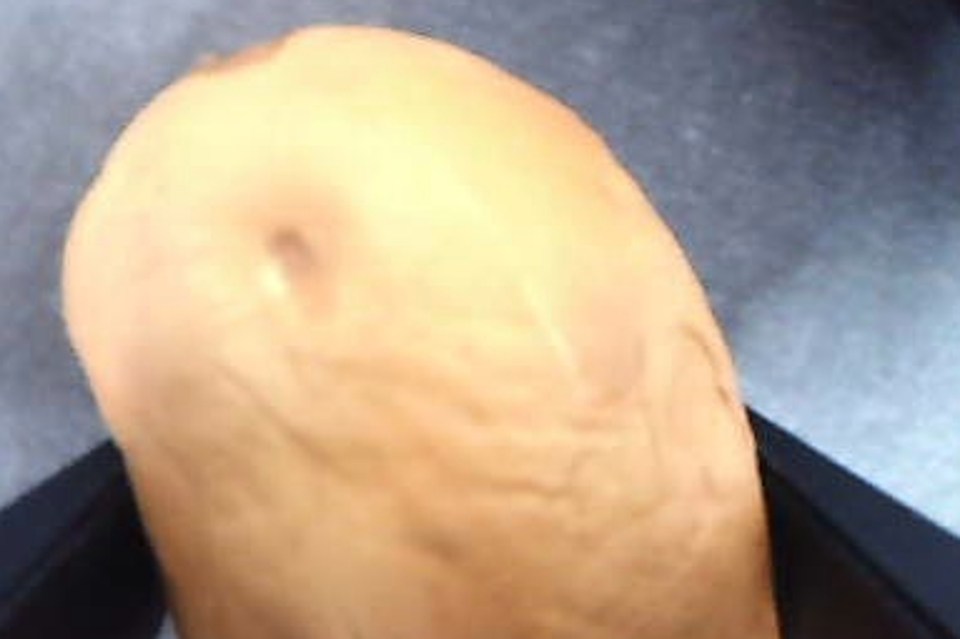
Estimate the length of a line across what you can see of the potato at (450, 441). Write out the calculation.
Physical span ≈ 5.3 cm
Edge pixels: (156, 550), (722, 341)
Span in pixels = √((722 − 156)² + (550 − 341)²) = 603 px
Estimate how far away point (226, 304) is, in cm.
8.8
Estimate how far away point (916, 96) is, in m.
0.17
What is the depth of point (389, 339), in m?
0.09
